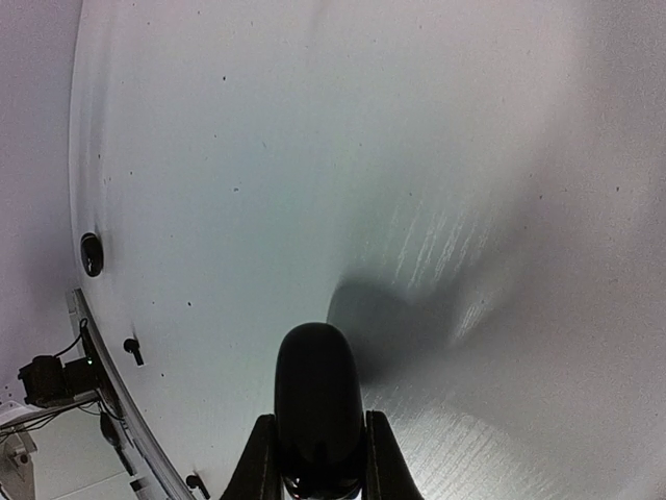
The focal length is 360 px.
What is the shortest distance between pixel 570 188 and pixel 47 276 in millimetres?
810

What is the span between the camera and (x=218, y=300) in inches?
6.98

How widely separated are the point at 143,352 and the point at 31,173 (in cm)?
44.1

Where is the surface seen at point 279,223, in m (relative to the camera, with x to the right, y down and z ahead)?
(-0.017, -0.010, 0.132)

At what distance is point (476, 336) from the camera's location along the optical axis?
86 mm

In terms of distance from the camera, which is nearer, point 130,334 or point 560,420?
point 560,420

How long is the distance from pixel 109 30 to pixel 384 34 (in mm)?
338

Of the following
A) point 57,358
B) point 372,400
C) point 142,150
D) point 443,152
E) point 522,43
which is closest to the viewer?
point 522,43

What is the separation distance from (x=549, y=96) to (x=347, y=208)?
66 millimetres

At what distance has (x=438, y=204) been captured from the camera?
88 mm

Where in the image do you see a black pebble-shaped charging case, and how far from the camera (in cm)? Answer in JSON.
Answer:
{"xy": [317, 401], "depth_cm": 8.5}

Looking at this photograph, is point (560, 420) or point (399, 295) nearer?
point (560, 420)

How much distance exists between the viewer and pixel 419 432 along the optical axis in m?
0.10

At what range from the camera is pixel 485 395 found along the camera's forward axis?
86mm

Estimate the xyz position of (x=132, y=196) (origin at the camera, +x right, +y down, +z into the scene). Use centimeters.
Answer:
(-15.2, -4.3, 25.2)

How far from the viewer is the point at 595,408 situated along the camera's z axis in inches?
2.55

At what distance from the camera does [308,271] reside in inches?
4.95

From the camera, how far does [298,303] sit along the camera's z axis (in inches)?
5.24
